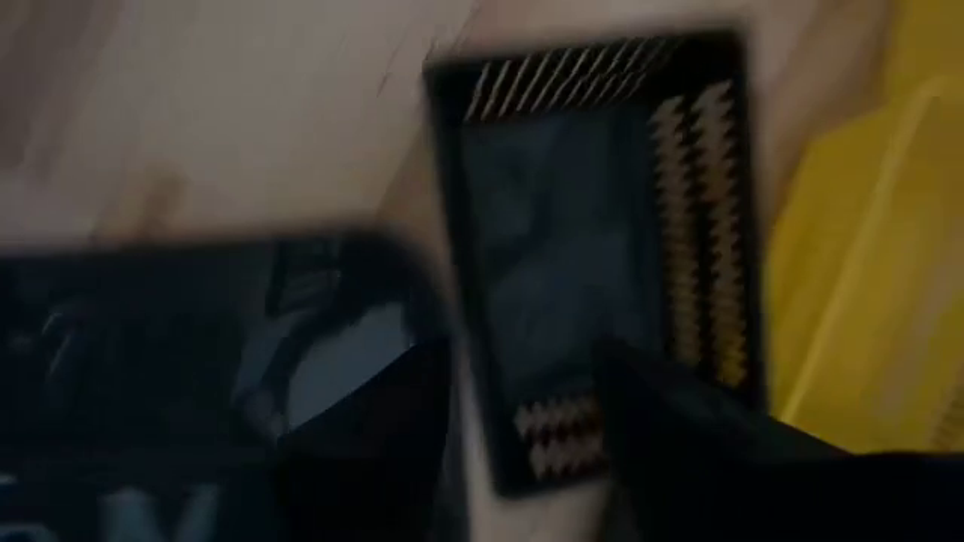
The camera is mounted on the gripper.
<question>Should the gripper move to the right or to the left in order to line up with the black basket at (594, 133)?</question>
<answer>right</answer>
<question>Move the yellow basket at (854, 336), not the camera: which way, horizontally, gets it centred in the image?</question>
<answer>left</answer>
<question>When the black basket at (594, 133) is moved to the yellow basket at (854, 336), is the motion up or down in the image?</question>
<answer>down</answer>
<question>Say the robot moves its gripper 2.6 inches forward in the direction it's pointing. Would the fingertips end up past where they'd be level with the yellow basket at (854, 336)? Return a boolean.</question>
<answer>false</answer>
